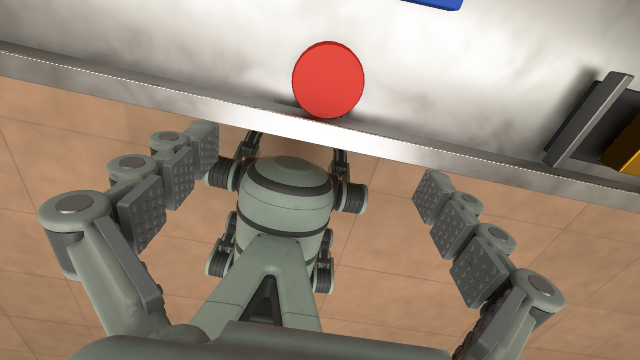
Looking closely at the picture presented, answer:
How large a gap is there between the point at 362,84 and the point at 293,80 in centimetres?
6.5

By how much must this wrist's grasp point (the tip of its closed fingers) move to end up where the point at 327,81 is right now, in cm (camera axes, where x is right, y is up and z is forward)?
(0.6, 8.4, 9.6)

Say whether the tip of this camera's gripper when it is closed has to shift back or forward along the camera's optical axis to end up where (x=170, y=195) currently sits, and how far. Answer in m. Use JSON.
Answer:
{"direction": "back", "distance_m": 0.046}

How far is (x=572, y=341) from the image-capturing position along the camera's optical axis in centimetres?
214.6

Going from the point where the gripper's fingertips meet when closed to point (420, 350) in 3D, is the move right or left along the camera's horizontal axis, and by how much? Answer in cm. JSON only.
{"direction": "right", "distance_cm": 1.8}

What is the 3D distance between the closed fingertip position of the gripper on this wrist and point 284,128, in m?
0.126

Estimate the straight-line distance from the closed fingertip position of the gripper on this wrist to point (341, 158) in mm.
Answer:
804

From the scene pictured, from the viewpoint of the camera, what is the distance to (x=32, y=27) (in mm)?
245

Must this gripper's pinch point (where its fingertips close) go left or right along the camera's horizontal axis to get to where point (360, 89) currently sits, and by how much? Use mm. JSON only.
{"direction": "right", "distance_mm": 37}

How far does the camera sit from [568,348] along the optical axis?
220.5 cm

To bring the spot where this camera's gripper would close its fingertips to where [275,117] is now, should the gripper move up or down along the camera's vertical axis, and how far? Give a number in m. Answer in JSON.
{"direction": "up", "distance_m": 0.052}

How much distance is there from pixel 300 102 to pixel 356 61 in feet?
0.210

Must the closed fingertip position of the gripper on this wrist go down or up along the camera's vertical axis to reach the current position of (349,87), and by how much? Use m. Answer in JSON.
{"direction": "up", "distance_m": 0.079}

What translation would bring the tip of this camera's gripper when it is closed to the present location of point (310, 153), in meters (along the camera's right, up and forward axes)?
(-0.048, 0.121, 1.134)

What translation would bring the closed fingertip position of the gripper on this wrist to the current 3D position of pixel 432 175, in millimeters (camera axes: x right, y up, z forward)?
(60, -7, -6)

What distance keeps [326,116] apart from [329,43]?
0.214 feet

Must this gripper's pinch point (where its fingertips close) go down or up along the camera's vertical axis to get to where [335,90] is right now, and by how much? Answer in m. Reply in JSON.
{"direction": "up", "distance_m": 0.076}

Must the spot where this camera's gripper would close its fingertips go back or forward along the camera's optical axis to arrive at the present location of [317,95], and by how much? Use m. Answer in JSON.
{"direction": "forward", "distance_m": 0.103}

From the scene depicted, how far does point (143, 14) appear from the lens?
0.783 feet

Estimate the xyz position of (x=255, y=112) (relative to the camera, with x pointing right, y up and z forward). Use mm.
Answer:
(-63, 66, 254)
